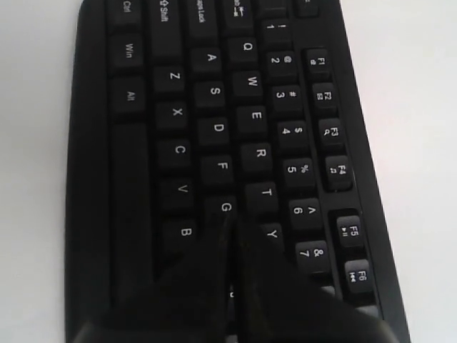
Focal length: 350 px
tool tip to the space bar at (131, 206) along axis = 38 mm
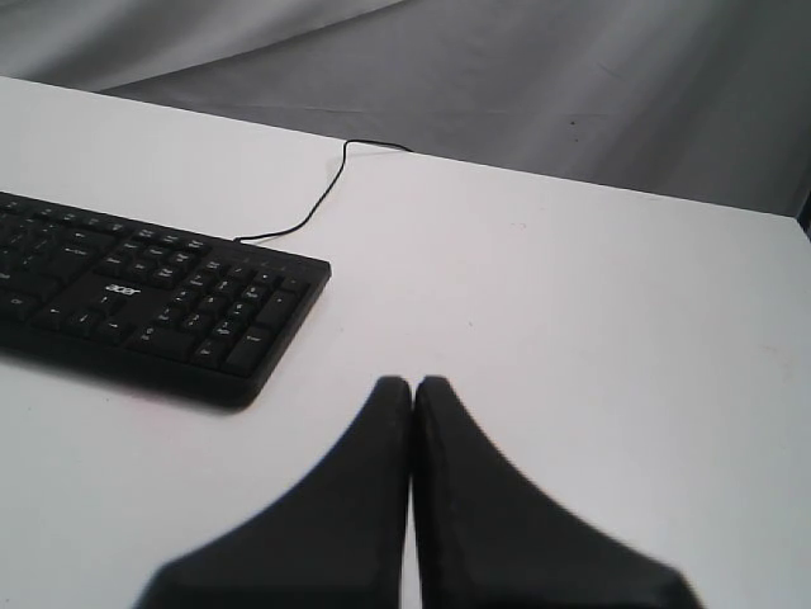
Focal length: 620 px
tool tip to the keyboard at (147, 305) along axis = 258 mm
